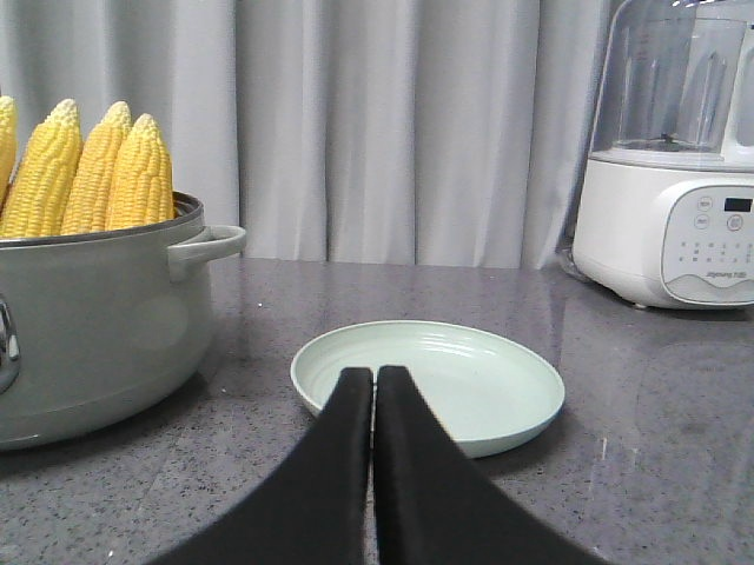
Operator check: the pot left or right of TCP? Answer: left
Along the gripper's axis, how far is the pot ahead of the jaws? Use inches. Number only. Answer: 8.3
